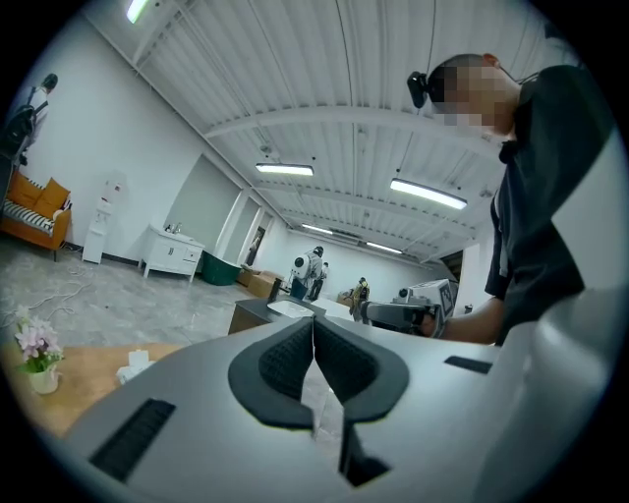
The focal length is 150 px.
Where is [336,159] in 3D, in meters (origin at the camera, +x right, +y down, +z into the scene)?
(0.418, -1.480, 2.272)

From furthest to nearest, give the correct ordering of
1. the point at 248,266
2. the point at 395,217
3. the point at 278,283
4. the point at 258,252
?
the point at 258,252, the point at 248,266, the point at 395,217, the point at 278,283

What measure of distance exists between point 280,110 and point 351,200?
2.200 m

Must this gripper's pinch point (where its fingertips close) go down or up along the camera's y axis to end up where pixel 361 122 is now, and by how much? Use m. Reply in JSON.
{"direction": "up", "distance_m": 1.426}

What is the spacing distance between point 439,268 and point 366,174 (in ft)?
15.396

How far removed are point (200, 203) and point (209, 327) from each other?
8.858ft

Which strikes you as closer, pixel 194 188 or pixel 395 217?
pixel 194 188

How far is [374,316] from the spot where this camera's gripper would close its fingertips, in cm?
10.9

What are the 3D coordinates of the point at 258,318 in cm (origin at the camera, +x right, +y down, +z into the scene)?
(-29.3, 39.8, 75.3)

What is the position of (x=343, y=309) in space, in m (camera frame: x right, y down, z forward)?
(0.592, 1.174, 2.624)

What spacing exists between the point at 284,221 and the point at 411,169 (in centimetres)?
489.2

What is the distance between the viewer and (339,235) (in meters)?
5.211

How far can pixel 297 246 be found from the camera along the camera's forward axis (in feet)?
18.305

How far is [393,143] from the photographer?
1.577 m

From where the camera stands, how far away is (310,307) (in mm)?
1443

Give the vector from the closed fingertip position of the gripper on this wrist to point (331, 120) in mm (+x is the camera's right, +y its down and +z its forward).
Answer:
(221, -1519, 1285)

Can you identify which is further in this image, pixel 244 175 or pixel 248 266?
pixel 248 266

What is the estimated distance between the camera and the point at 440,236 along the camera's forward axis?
3174 millimetres

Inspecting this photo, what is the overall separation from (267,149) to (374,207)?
7.727 feet

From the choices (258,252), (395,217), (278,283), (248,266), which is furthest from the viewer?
(258,252)

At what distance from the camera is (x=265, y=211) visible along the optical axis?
201.27 inches

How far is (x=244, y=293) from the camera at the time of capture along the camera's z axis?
337.6 cm

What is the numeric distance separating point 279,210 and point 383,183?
3.782 metres

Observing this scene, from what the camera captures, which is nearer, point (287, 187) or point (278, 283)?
point (278, 283)

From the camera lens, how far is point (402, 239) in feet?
14.378

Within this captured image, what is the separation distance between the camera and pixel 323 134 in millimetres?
1837

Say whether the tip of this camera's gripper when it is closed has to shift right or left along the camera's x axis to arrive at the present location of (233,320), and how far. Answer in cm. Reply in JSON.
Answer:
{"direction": "left", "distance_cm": 48.2}
